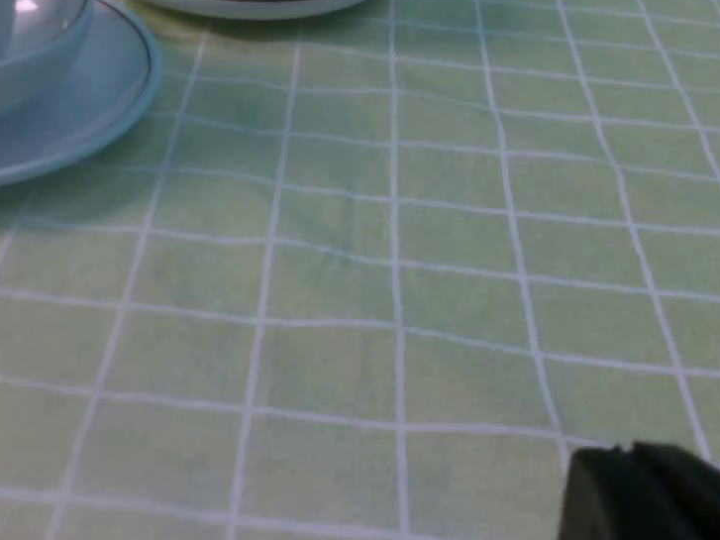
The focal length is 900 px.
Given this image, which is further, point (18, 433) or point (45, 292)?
point (45, 292)

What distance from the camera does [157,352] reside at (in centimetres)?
29.6

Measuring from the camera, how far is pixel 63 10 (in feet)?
1.223

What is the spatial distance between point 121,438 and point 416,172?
0.183m

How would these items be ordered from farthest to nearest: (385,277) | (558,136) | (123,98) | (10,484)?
1. (558,136)
2. (123,98)
3. (385,277)
4. (10,484)

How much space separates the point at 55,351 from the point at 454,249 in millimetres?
156

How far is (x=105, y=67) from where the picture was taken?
40.1cm

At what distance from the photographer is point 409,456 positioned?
0.914ft

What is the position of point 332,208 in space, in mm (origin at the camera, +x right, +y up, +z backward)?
(-11, 25, -366)

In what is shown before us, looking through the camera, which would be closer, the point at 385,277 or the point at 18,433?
the point at 18,433

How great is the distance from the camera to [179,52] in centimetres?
44.3

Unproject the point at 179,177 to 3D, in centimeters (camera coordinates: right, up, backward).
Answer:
(-7.4, 3.8, -36.7)

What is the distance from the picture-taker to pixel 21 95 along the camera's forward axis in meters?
0.335

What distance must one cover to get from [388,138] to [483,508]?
0.638 ft

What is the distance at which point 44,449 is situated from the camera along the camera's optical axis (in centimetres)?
26.2

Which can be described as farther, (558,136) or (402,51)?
(402,51)

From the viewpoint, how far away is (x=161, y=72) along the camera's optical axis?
39.0 centimetres

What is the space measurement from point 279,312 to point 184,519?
0.292 feet

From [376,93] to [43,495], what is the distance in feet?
0.848

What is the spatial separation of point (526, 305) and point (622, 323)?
0.035m

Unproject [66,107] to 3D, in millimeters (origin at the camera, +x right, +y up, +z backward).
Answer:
(-126, 70, -379)

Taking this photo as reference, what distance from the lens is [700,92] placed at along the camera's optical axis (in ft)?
1.562

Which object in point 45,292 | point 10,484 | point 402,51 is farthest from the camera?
point 402,51
